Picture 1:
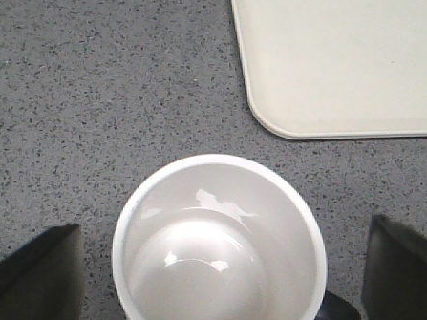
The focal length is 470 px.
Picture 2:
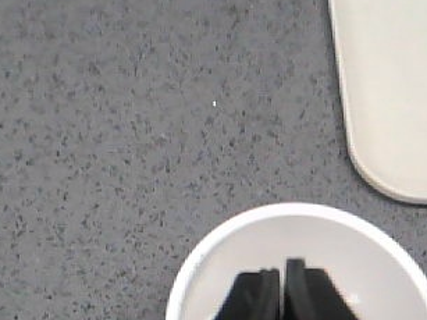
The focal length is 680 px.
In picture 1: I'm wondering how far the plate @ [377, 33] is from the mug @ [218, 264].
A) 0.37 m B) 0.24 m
B) 0.24 m
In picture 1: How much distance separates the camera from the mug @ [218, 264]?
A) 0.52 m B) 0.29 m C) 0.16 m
B) 0.29 m
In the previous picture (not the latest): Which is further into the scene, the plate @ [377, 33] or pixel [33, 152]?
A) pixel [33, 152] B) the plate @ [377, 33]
B) the plate @ [377, 33]
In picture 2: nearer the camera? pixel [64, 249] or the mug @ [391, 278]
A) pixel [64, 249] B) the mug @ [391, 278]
B) the mug @ [391, 278]
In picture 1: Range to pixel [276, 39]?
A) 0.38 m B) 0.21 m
A) 0.38 m
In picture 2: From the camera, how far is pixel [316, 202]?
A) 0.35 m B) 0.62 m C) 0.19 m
A) 0.35 m
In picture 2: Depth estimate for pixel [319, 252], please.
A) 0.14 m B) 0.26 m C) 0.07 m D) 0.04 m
B) 0.26 m
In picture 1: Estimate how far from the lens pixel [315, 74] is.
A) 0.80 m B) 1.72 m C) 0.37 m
C) 0.37 m
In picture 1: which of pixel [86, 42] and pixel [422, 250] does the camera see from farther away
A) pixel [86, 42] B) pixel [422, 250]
A) pixel [86, 42]
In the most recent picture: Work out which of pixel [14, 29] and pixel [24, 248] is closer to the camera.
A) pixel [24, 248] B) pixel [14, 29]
A) pixel [24, 248]
